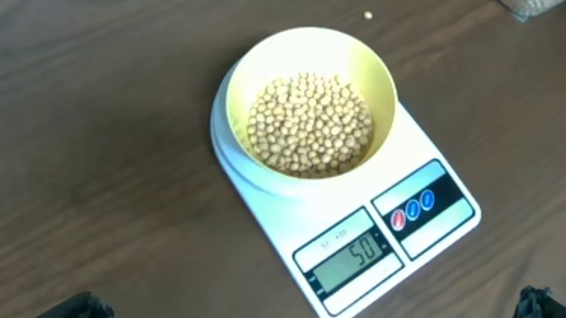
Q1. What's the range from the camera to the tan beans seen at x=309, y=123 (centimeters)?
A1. About 37.7 centimeters.

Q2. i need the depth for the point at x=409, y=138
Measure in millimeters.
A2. About 398 millimeters.

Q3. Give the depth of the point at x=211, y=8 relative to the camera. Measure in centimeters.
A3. About 47.7 centimeters.

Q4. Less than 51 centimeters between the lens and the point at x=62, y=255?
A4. Yes.

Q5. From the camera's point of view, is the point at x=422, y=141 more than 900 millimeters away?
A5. No.

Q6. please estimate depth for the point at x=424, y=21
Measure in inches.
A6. About 18.4 inches.

